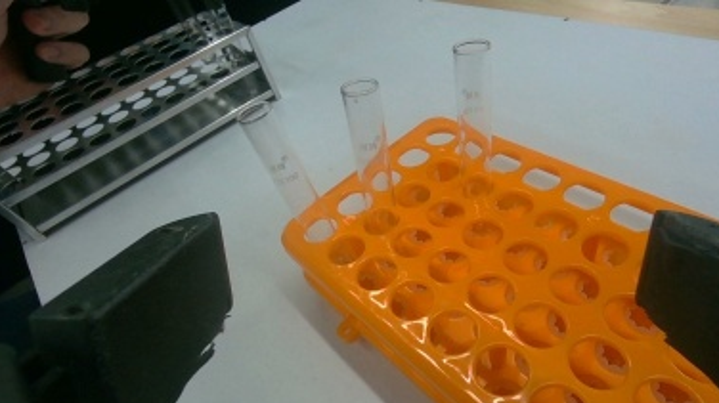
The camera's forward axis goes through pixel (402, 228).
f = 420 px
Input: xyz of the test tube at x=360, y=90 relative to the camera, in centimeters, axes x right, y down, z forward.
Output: (-1.6, -5.3, 16.0)
